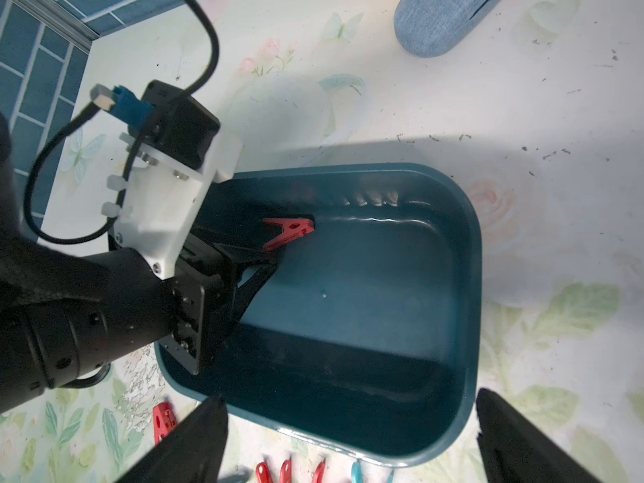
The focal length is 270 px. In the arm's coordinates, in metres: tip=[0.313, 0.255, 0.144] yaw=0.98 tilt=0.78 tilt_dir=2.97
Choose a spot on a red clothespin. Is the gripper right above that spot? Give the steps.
Red clothespin: at (298, 227)
Spot straight below the gripper: (406, 359)
Error right in the image ~ -0.093 m
Error up in the image ~ 0.106 m
Image right, in the arm's axes = (cos(yaw), sin(yaw)) = (cos(0.98), sin(0.98)) = (0.557, 0.830)
Image up, in the arm's axes = (-sin(yaw), cos(yaw)) = (-0.830, 0.557)
Move = error right * image right + error up * image up = -0.093 * (0.557, 0.830) + 0.106 * (-0.830, 0.557) = (-0.140, -0.018) m
New position = tip + move = (0.313, 0.255) + (-0.140, -0.018) = (0.173, 0.237) m
Length of the move = sqrt((-0.140)**2 + (-0.018)**2) = 0.141 m
Lined up (within 0.02 m)? 0.141 >= 0.02, so no
